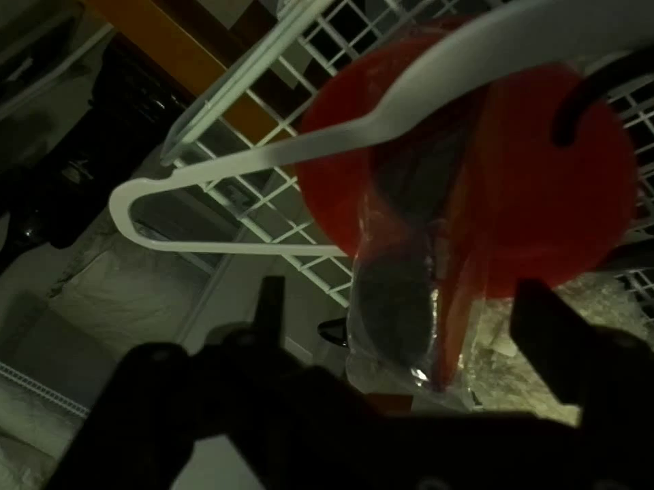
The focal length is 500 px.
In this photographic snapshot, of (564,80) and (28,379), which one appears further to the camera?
(28,379)

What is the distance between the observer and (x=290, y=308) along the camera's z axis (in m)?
1.476

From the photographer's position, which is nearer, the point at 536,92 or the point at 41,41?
the point at 536,92

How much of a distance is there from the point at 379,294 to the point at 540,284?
0.195 ft

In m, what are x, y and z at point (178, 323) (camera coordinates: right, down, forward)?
(-0.466, 0.246, 1.544)

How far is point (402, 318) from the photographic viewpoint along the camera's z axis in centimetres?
18.8

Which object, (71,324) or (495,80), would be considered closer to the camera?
(495,80)

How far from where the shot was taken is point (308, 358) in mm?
1450

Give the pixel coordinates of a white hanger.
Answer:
(246, 160)

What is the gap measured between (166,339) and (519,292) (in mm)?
1551

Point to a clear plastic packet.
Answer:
[398,305]

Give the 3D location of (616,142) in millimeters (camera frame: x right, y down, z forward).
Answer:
(86, -30, 152)

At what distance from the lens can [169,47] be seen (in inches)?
20.42

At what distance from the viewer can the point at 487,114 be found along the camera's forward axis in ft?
0.532

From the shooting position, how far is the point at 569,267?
7.62 inches

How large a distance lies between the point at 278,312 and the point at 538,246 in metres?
0.110

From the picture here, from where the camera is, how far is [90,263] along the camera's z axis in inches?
57.93

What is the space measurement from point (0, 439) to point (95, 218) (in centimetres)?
82.6

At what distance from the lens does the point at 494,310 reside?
239 millimetres
